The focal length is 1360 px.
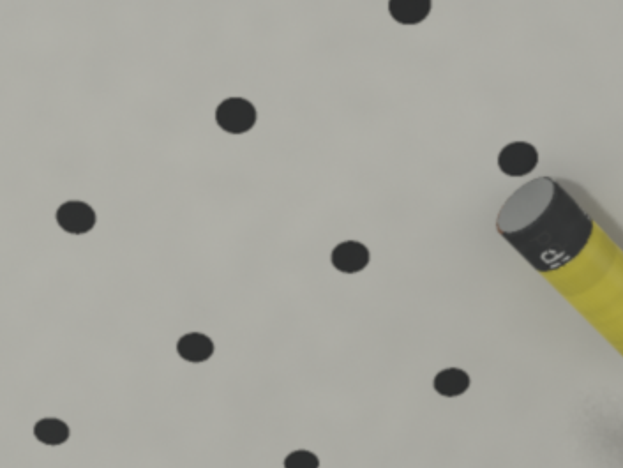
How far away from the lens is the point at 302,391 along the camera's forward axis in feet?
0.933

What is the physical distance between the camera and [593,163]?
257 mm

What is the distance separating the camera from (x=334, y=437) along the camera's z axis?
0.955 ft

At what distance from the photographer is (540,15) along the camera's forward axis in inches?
9.47

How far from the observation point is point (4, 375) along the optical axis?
11.04 inches

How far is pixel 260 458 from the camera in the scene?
11.57 inches

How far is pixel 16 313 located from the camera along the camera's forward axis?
27.2 cm

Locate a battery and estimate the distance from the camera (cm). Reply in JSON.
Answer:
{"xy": [602, 283], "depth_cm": 25.4}
